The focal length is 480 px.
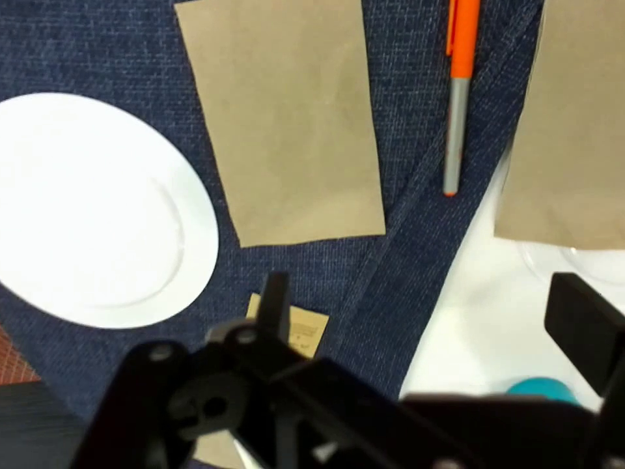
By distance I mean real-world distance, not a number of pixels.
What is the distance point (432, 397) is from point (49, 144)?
1.035 ft

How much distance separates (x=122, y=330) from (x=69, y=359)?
63 millimetres

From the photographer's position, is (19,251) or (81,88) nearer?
(81,88)

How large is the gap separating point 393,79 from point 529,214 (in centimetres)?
12.8

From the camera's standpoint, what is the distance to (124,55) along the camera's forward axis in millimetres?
294

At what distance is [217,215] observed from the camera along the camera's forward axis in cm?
34.2

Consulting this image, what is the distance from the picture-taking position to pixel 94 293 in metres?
0.378

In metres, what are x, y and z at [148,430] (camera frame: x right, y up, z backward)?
(-0.029, -0.035, -0.086)

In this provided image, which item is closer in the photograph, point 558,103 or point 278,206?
point 558,103

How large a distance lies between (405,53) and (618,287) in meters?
0.234

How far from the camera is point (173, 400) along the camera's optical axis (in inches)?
3.79

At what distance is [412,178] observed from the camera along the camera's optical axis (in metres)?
0.315

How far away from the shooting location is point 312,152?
0.312m

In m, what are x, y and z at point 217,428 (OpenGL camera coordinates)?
(-0.023, -0.048, -0.118)

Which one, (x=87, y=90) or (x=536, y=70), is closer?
(x=536, y=70)

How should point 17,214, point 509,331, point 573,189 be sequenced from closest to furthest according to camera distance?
point 573,189 → point 17,214 → point 509,331

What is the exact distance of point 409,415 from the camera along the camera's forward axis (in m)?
0.080

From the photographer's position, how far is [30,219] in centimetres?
35.2

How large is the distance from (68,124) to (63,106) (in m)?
0.012

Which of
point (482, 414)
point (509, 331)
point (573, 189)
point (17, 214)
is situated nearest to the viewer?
point (482, 414)

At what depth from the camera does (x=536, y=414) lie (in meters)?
0.090

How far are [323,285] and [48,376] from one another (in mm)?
264

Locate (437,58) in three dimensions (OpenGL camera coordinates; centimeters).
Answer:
(7.4, 10.4, -28.0)
